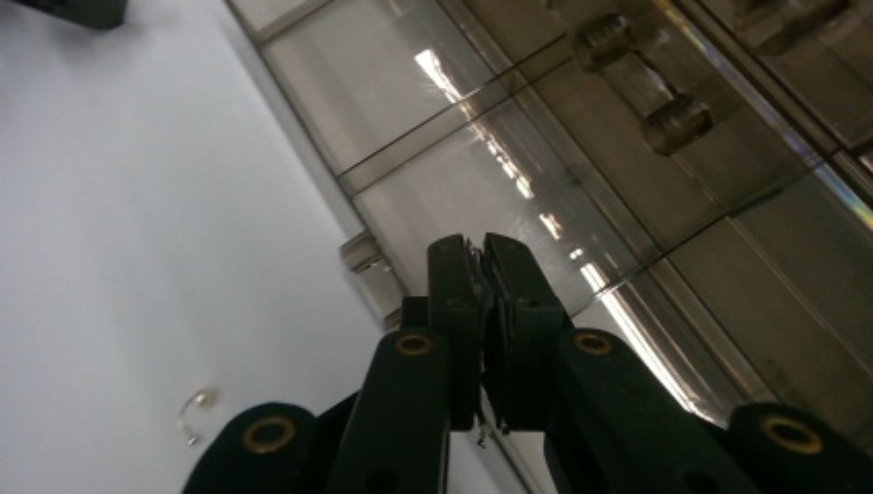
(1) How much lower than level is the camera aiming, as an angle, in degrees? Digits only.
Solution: 77
